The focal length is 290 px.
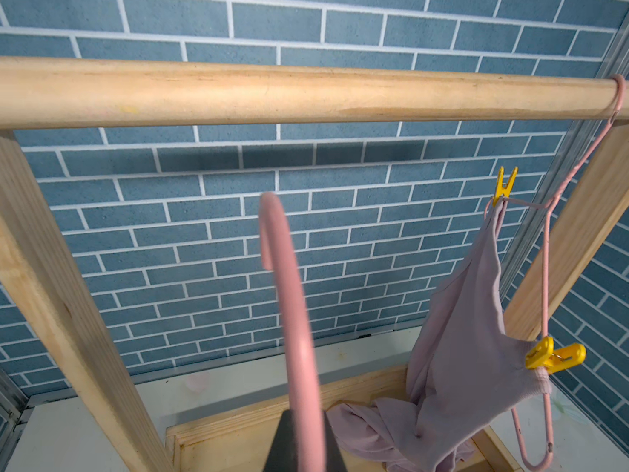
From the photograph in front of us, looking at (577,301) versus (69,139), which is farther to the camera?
(577,301)

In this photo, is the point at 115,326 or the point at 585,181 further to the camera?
the point at 115,326

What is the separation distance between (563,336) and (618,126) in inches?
23.61

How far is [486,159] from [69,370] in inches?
27.76

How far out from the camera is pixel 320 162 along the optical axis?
1.641 ft

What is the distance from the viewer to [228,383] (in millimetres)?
597

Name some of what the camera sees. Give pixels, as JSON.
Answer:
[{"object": "bare pink wire hanger", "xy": [292, 295]}]

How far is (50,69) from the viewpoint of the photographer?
0.413ft

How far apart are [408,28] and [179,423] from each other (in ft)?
2.423

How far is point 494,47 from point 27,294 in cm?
64.3

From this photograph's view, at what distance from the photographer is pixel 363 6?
1.325ft

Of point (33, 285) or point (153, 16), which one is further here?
point (153, 16)

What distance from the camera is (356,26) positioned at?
1.354 ft

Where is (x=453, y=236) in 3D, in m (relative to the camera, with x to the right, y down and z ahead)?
(0.329, 0.004, 0.693)

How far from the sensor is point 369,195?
563 millimetres

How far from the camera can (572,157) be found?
2.095 feet

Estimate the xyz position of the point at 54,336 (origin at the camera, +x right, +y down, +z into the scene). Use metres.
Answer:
(-0.166, 0.060, 0.173)

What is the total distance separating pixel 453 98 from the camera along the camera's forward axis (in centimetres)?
19.5
